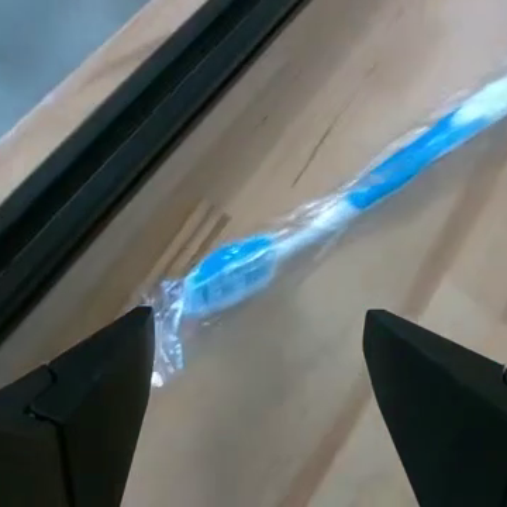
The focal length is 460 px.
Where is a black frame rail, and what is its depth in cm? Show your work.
Location: (117, 155)
Opposite edges: (23, 182), (83, 242)
Size in the image = √((83 − 23)² + (242 − 182)²) = 85 px
Actual size ≈ 2.3 cm
Distance = focal length × actual size / size in the image = 460 × 2.3 / 85 = 12.4 cm
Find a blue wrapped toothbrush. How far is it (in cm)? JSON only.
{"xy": [355, 190], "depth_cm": 15.0}
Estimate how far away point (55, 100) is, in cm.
13.5
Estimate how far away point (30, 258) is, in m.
0.125
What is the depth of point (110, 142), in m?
0.136
